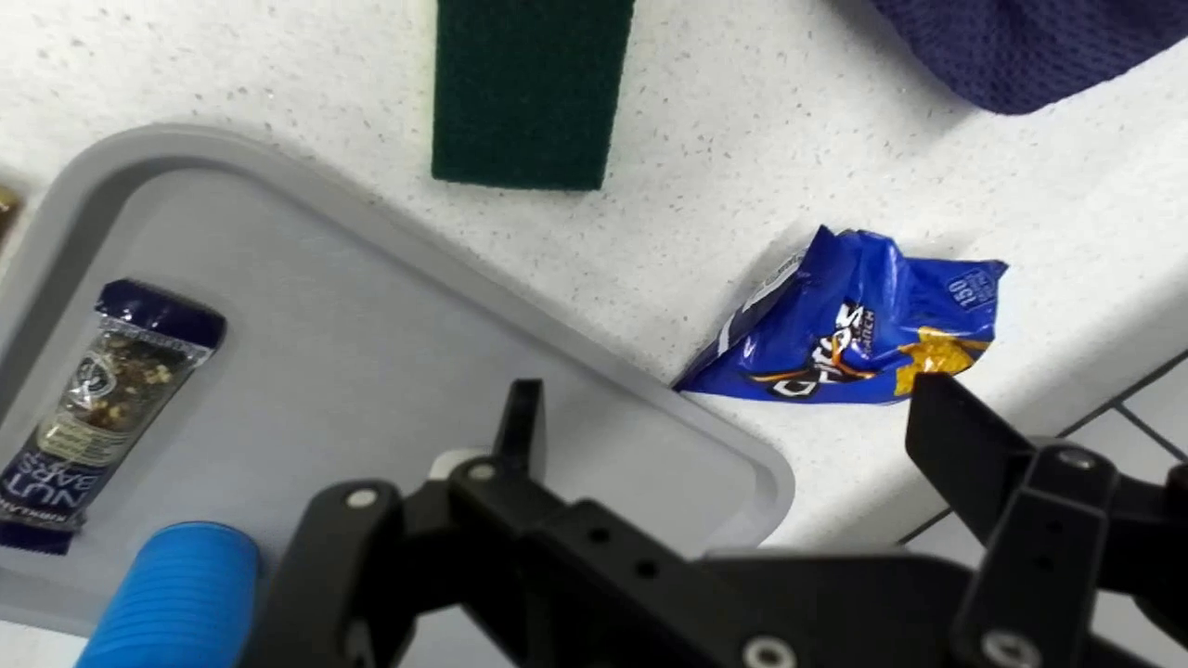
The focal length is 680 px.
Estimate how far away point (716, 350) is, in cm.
33.9
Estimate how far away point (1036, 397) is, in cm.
44.9
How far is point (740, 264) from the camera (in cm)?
34.2
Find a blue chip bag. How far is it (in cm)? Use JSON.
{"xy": [836, 324], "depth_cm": 31.9}
